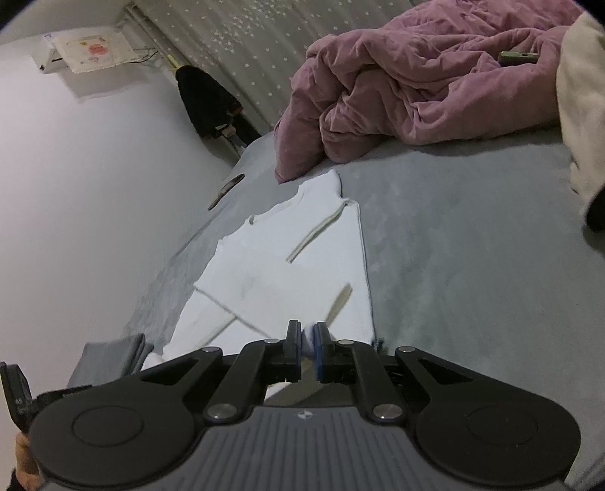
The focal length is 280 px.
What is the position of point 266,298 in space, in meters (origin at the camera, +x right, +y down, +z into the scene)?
(-0.046, 0.045, 0.339)

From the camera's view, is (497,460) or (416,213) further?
(416,213)

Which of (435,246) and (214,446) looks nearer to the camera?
(214,446)

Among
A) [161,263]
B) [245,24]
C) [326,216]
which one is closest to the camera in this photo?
[326,216]

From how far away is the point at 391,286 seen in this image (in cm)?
24.4

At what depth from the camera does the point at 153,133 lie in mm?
1847

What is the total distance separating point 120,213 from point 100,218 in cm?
14.8

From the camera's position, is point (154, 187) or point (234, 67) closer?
point (154, 187)

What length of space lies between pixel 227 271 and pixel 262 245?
7.9 centimetres

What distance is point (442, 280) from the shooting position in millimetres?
212

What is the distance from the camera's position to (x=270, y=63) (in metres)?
2.054

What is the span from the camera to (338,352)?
0.102 metres

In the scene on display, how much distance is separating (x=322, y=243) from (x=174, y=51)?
2.879 meters

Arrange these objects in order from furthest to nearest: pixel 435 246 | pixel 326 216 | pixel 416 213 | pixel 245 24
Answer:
pixel 245 24, pixel 326 216, pixel 416 213, pixel 435 246

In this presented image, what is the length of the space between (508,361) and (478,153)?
10.75 inches

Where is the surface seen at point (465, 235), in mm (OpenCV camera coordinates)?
(147, -24, 227)

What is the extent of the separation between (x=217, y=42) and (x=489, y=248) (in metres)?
2.791

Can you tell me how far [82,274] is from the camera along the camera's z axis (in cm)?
111.0

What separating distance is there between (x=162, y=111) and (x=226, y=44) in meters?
0.848

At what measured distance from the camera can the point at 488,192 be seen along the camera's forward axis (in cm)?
24.1

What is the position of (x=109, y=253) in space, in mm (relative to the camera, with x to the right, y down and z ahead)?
(-1084, -45, 1289)

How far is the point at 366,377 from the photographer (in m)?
0.073

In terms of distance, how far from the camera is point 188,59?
6.651 ft
